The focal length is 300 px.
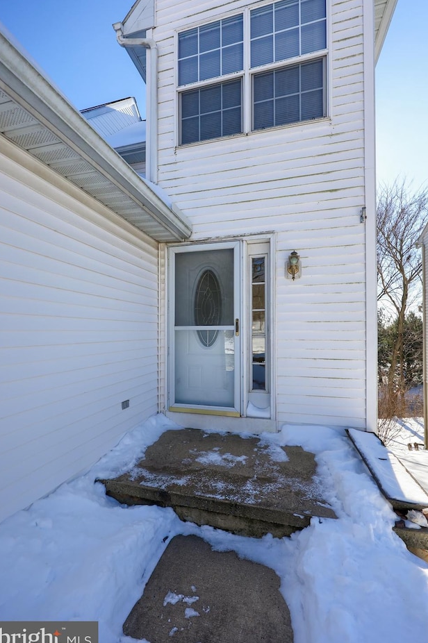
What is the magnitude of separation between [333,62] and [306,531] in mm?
4567

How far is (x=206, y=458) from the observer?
2.79 m

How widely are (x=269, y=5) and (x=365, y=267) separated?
3365mm

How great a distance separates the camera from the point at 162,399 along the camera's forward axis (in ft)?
12.7

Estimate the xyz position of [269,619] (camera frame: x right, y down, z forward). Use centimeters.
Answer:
(27, 147, 148)

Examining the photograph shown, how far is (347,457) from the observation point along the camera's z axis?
2.67 m

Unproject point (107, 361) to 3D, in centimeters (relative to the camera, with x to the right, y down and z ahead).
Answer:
(-102, 38, 288)

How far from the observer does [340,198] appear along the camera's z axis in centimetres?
336

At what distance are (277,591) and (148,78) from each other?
5333 mm

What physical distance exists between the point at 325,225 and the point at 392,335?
35.1ft

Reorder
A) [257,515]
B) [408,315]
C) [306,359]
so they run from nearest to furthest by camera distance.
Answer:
[257,515] → [306,359] → [408,315]

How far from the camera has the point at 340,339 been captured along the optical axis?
3346mm

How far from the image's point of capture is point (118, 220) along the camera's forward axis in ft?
10.1

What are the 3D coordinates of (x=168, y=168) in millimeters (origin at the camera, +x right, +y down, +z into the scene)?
(-603, -2022, 3983)

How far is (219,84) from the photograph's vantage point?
385cm

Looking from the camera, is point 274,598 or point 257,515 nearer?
point 274,598

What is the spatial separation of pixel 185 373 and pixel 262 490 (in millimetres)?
1826

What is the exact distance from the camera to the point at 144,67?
4.70m

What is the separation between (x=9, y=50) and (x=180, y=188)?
2.67m

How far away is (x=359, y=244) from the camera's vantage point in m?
3.30

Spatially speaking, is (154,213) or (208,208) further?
(208,208)

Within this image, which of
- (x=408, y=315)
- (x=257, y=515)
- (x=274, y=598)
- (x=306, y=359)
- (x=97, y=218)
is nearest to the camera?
(x=274, y=598)

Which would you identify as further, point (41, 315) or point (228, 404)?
point (228, 404)
